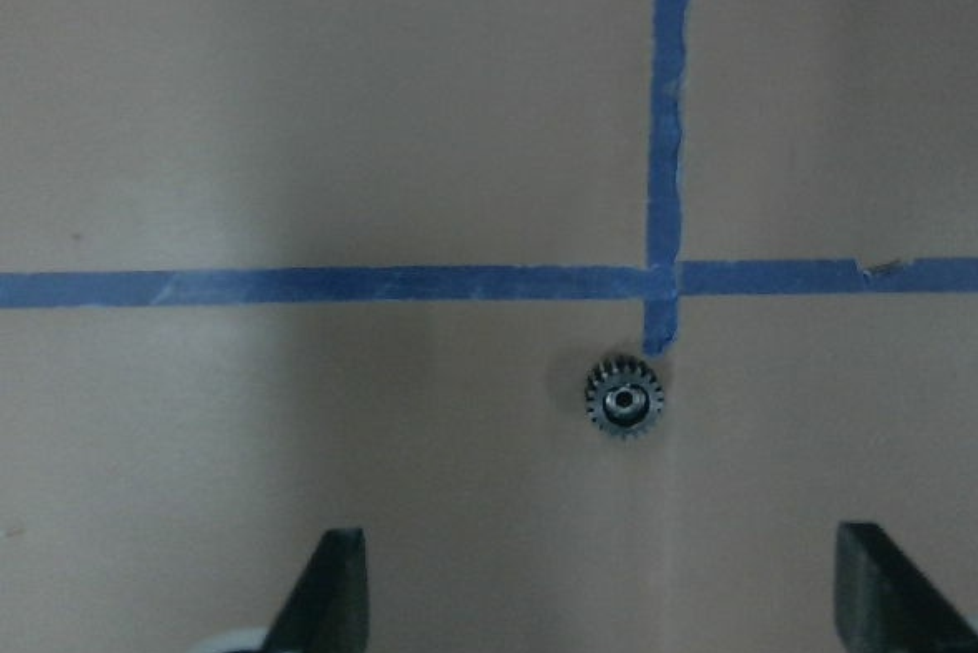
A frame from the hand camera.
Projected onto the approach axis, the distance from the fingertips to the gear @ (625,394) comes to 6 centimetres.
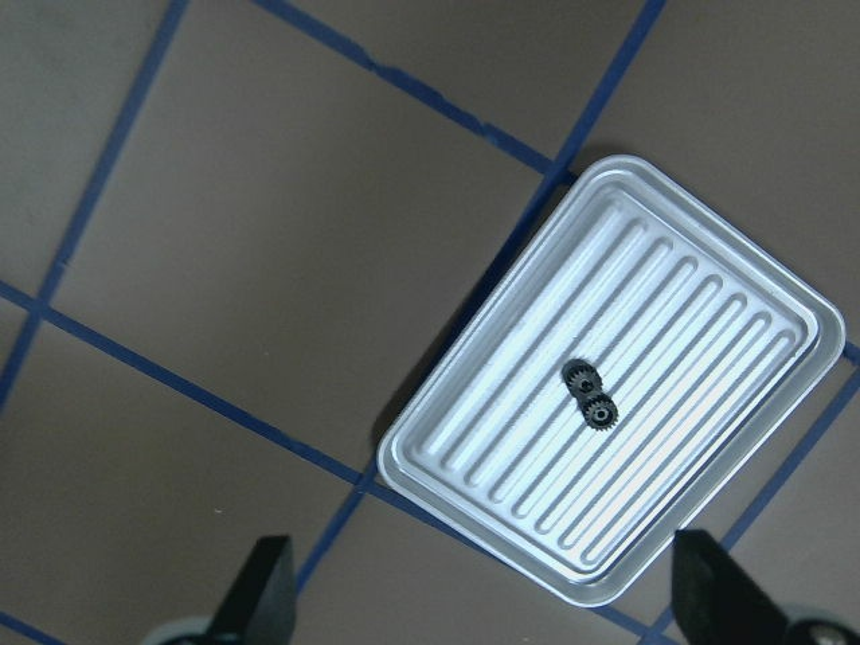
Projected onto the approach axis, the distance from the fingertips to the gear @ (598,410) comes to 23 centimetres.
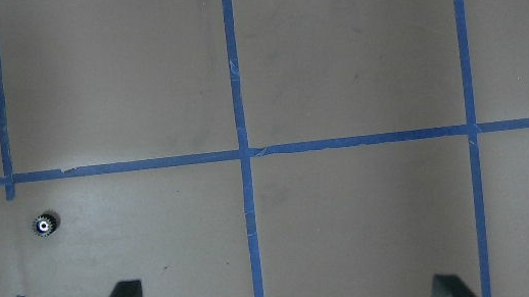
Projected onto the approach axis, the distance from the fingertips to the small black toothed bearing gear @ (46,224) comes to 32 centimetres.
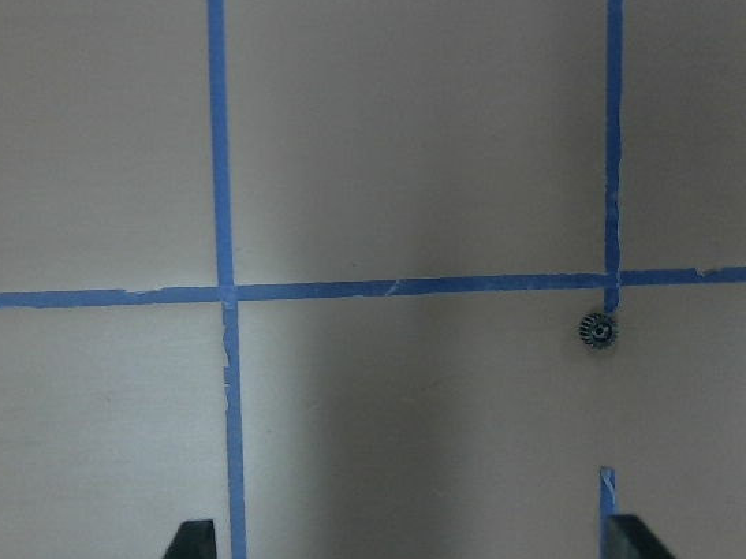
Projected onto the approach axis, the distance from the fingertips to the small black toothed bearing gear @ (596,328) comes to 25 centimetres.
